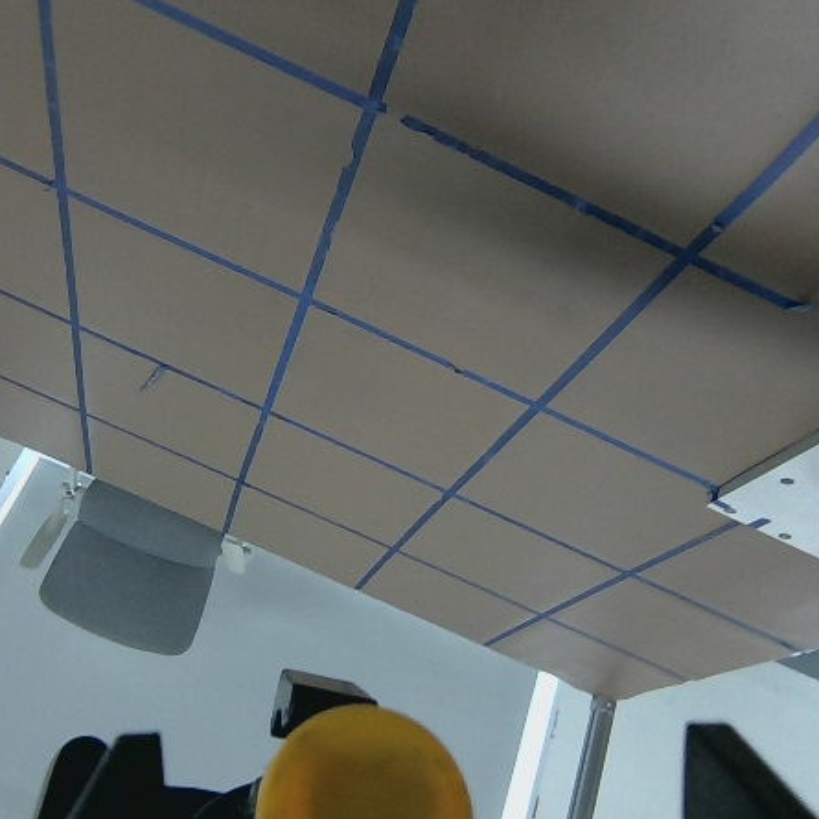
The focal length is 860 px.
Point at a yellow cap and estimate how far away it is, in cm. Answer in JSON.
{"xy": [361, 797], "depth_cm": 19.5}
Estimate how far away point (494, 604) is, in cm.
128.7
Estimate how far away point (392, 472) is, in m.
1.034
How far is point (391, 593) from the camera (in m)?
1.409
